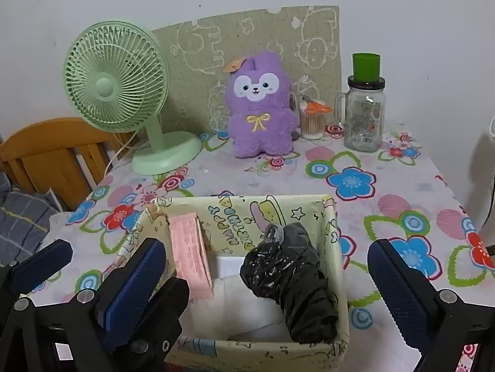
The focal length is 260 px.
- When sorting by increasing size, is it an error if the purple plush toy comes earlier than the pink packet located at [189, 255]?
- yes
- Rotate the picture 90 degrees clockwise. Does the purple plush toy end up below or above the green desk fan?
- below
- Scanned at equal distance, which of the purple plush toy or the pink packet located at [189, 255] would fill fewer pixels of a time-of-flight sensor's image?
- the pink packet
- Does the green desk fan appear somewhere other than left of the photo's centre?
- no
